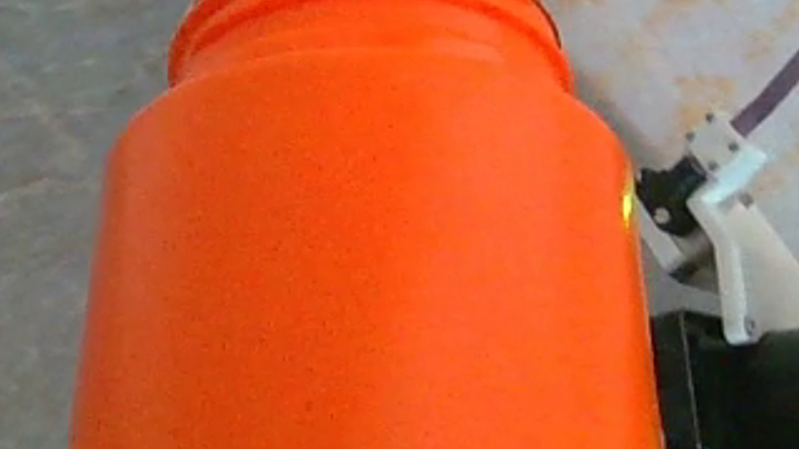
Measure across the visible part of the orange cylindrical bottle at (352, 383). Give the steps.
True span ≈ 4.6 cm
Edges: (78, 383), (652, 383)
Apparent span = 652 - 78 = 574 px
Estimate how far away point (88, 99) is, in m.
0.443
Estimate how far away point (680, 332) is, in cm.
29.7
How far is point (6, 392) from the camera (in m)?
0.325
